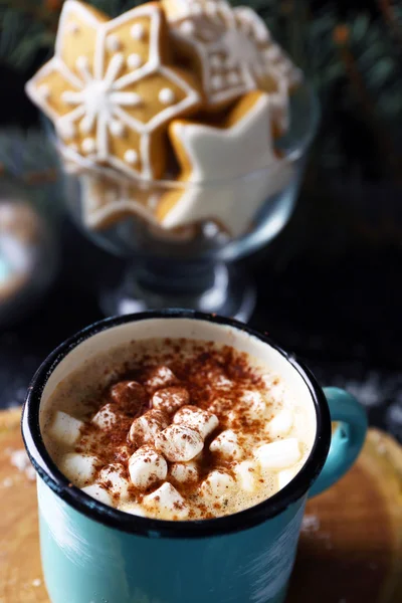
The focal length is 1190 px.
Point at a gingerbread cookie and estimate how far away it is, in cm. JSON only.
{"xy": [225, 168], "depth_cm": 45.0}
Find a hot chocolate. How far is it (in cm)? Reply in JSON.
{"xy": [178, 429], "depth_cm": 32.5}
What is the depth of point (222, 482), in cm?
31.8
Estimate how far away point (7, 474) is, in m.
0.393
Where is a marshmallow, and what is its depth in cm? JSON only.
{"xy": [179, 443], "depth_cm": 32.2}
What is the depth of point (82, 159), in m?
0.461
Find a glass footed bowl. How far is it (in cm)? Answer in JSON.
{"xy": [193, 225], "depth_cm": 47.5}
